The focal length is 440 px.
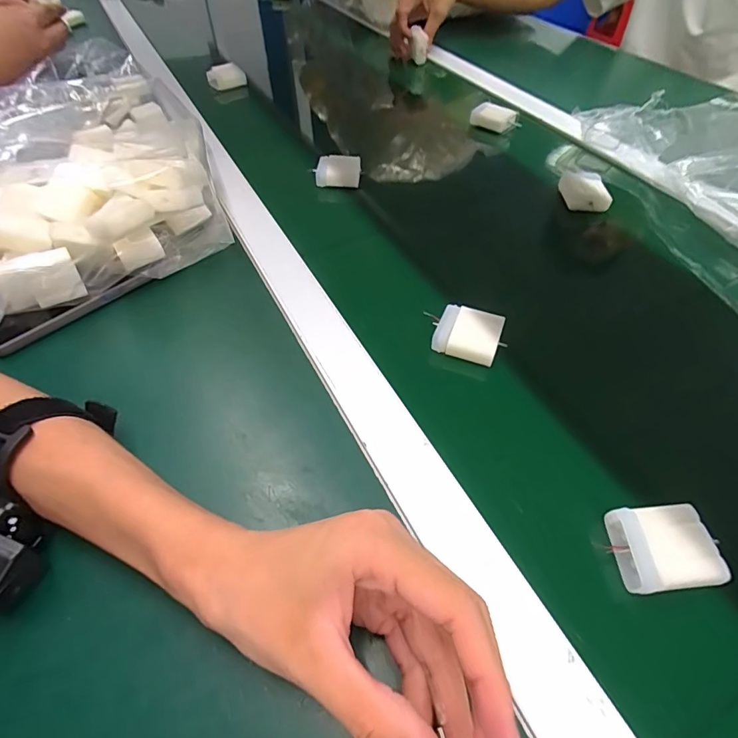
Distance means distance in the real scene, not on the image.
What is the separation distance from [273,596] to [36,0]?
3.025 ft

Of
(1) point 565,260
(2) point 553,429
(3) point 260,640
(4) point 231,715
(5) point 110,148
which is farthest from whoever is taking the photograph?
(1) point 565,260

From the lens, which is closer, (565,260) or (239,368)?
(239,368)

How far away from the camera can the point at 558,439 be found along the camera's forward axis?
1.087 ft

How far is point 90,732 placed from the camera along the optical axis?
208mm

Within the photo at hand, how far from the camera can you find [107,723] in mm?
210

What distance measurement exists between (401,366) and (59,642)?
0.908ft

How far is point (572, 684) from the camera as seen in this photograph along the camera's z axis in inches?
8.41

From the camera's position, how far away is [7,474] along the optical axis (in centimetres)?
23.2

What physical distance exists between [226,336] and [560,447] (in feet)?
1.007

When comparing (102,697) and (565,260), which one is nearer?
(102,697)

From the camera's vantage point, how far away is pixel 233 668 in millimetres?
223

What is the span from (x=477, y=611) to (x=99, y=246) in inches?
14.86

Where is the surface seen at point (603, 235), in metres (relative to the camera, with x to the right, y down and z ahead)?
(0.531, -0.302, 1.004)

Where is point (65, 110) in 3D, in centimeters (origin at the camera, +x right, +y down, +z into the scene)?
(-38.9, -33.2, 56.8)

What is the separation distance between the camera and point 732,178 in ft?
1.489

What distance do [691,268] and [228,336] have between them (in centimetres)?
48.3

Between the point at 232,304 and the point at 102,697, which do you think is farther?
the point at 232,304

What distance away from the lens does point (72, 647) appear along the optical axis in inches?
9.01

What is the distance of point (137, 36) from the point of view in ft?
3.188

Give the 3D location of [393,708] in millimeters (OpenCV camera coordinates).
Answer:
(9, 120, 156)

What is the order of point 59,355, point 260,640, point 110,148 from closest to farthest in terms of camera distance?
point 260,640 → point 59,355 → point 110,148

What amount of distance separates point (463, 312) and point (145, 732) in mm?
317
